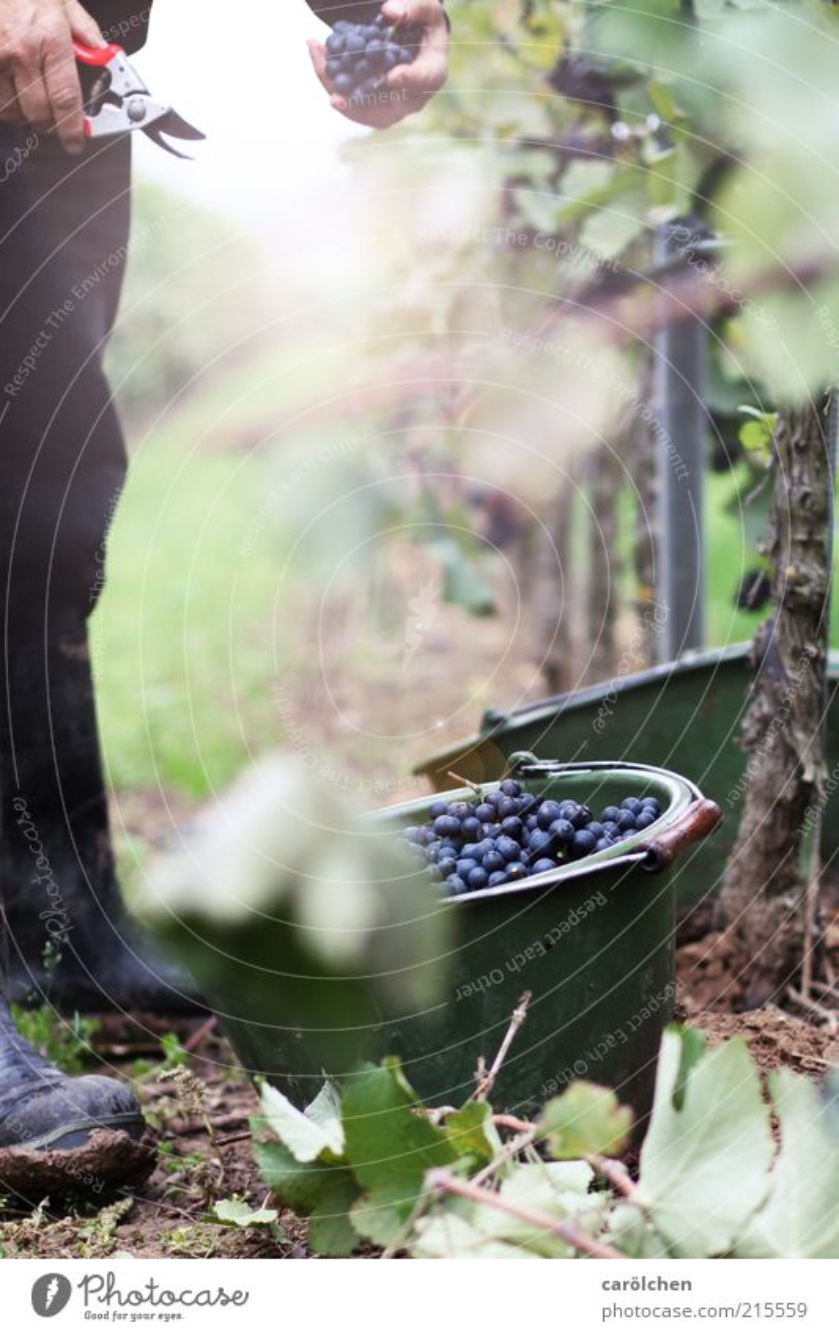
Tell me how far into the scene the green metal bucket seen at (543, 955) sits, measured from the camera.
=> around 1.51 m
camera to the vine leaf seen at (705, 1149) distance pls
=> around 1.41 m
I'd like the distance from the camera to the bucket rim seen at (592, 859).
=> around 1.50 m
Taking 0.7 m as the threshold, is the pruning shears seen at (126, 101) beyond it from the camera? True or false?
=> true
So how far away from us is the point at (90, 793) in this picture?
=> around 2.08 m
Does the camera see the point at (444, 880) at a greater distance than the point at (715, 2)? True or false?
=> false
Give the 3D distance separating the point at (800, 335) and the green metal bucket seen at (543, 955).
=> around 0.60 m
